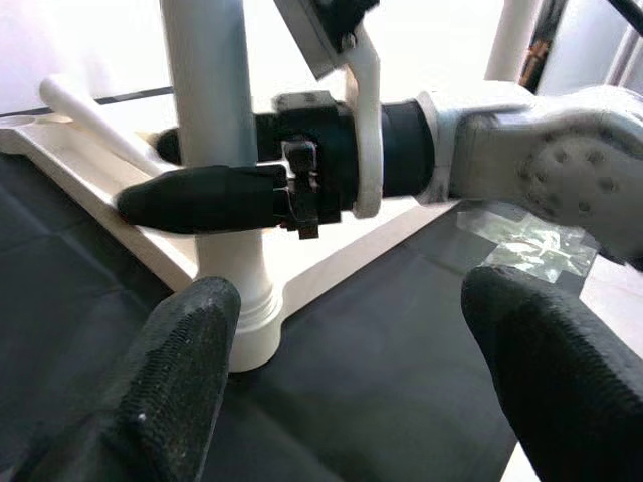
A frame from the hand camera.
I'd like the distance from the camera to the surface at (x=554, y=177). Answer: Approx. 16.6 centimetres
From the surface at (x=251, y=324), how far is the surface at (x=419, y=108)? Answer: Approx. 14.3 centimetres
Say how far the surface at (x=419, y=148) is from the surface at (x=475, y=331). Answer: Approx. 10.9 centimetres
